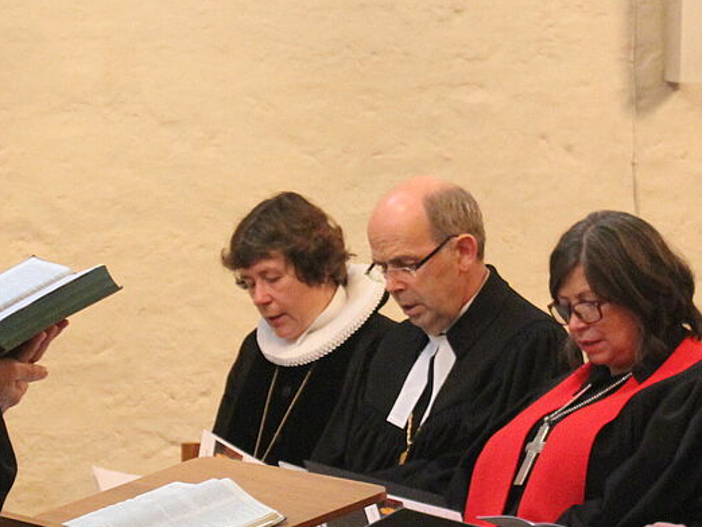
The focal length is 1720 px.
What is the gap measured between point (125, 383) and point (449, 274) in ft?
6.27

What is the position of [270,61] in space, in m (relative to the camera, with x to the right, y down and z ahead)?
(-0.29, -0.72, 6.16)

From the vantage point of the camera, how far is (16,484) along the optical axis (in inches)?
231

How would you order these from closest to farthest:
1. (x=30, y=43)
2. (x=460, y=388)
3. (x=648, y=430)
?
(x=648, y=430), (x=460, y=388), (x=30, y=43)

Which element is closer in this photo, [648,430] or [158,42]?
[648,430]

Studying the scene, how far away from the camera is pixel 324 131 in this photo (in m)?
6.20

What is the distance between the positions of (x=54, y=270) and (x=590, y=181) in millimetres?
3890

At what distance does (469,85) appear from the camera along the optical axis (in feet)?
20.8

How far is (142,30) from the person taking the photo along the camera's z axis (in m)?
6.01

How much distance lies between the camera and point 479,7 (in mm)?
6344

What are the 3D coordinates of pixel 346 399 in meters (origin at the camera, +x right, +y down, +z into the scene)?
(-0.01, 0.39, 4.88)

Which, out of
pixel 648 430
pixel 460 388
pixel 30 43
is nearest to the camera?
pixel 648 430

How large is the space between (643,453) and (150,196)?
2784 mm

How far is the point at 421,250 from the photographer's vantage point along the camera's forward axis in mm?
4480

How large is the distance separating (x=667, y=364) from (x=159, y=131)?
2.67 meters

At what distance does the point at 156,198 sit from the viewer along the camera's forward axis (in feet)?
19.8

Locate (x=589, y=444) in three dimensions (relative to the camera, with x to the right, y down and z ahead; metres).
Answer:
(0.53, 0.40, 3.85)

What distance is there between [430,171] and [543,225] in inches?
19.1

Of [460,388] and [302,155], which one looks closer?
[460,388]

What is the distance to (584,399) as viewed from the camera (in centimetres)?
400

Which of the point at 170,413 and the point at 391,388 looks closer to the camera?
the point at 391,388

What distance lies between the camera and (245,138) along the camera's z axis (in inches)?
241

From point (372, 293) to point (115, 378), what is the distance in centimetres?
142
